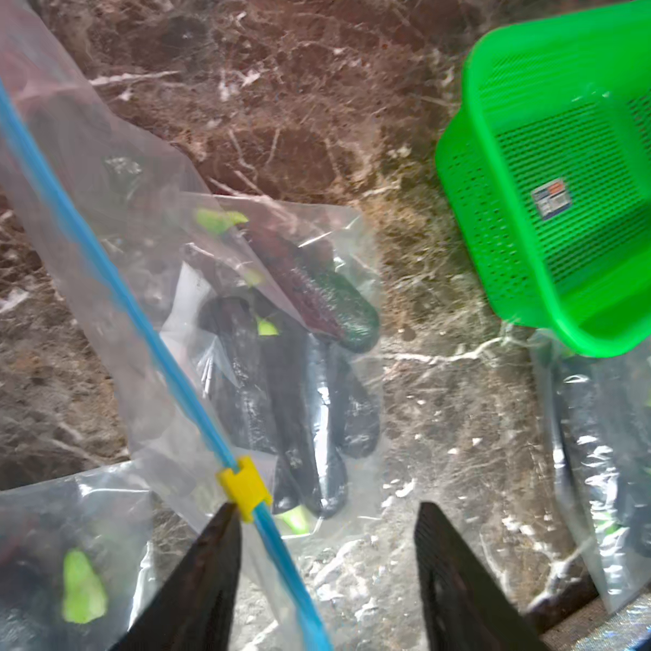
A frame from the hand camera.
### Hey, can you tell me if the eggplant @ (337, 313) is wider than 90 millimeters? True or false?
False.

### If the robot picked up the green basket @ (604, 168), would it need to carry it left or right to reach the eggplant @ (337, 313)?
Left.

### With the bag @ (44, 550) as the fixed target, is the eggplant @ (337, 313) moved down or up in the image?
Down.

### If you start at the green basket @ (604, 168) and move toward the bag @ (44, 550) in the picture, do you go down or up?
Down.

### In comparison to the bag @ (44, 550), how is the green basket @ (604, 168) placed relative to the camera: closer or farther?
Farther.

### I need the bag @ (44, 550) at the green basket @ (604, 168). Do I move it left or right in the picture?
Right.

